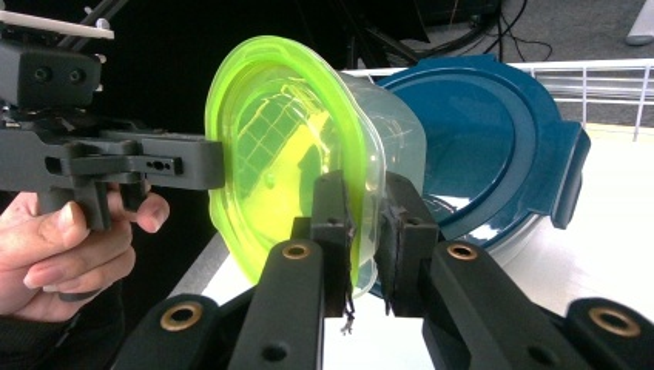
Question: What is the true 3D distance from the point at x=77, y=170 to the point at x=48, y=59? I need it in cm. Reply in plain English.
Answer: A string stretched from the point at x=77, y=170 to the point at x=48, y=59 would measure 8.5 cm.

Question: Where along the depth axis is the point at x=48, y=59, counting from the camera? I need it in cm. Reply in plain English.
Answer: The z-distance from the camera to the point at x=48, y=59 is 18.7 cm.

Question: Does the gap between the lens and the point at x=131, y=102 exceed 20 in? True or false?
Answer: true

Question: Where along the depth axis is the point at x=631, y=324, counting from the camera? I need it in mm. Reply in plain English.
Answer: The range from the camera to the point at x=631, y=324 is 53 mm.

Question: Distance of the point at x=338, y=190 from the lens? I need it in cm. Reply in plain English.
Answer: The point at x=338, y=190 sits 9.3 cm from the camera.

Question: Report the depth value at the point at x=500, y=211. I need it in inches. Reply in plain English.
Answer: From where the picture was taken, the point at x=500, y=211 is about 6.2 in away.

